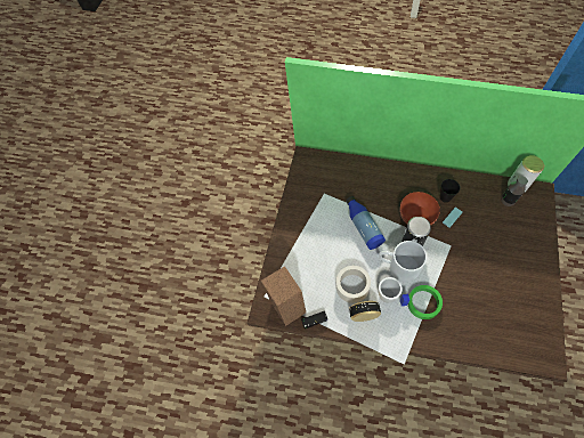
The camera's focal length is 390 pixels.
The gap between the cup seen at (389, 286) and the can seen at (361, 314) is 0.02 meters.
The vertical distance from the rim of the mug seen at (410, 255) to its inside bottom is 0.09 meters.
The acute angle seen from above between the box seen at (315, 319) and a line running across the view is 18 degrees.
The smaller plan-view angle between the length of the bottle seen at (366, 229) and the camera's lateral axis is 66 degrees.
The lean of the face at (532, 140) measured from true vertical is 0 degrees.
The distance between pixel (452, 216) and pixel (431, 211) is 0.07 meters.
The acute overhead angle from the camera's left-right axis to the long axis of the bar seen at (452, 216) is 47 degrees.
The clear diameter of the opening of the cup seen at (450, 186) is 0.06 meters.
